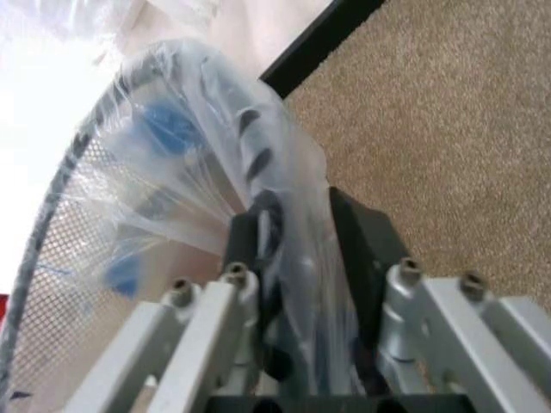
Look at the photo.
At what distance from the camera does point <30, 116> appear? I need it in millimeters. 374
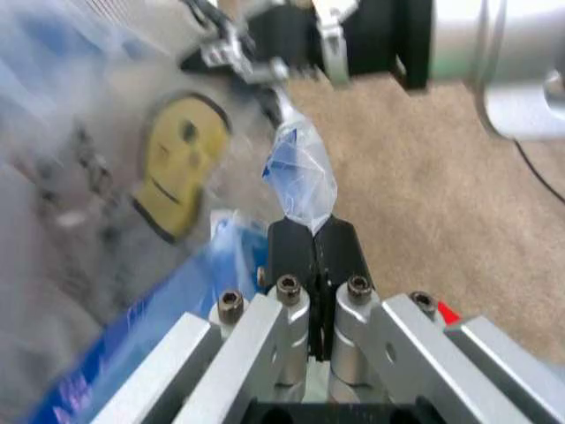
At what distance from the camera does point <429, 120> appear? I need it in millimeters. 754
